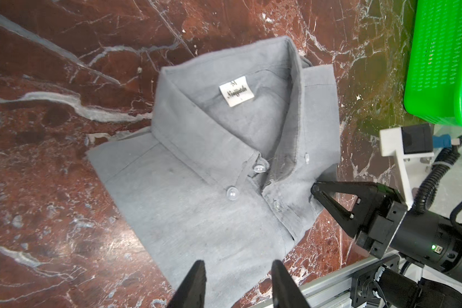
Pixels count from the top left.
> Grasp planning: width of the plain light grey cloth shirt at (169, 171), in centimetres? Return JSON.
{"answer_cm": 31.2}
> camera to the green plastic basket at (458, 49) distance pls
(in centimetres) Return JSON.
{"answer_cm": 34.1}
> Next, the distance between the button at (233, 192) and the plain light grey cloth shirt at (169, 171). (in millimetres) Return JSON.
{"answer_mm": 71}
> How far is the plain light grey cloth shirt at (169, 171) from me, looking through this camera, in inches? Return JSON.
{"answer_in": 7.3}
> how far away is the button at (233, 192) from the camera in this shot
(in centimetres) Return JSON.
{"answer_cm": 20.7}
